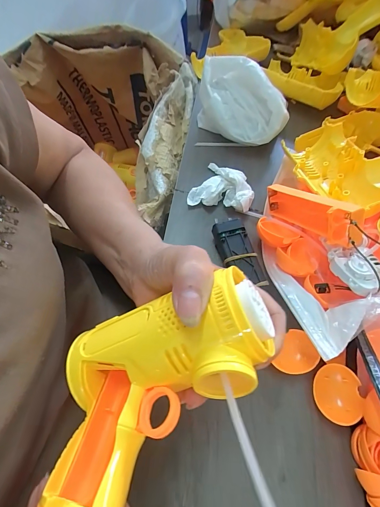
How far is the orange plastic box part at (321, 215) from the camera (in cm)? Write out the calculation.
Edges: (268, 199), (363, 225)
Physical size ≈ 9.6 cm
Size in pixels = √((363 − 268)² + (225 − 199)²) = 98 px
Focal length ≈ 270 px
Depth = focal length × physical size ÷ size in pixels = 270 × 9.6 ÷ 98 = 26.4 cm
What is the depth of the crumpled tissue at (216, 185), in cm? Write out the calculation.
Edges: (190, 190), (253, 198)
Physical size ≈ 7.7 cm
Size in pixels = √((253 − 190)² + (198 − 190)²) = 64 px
Depth = focal length × physical size ÷ size in pixels = 270 × 7.7 ÷ 64 = 32.5 cm
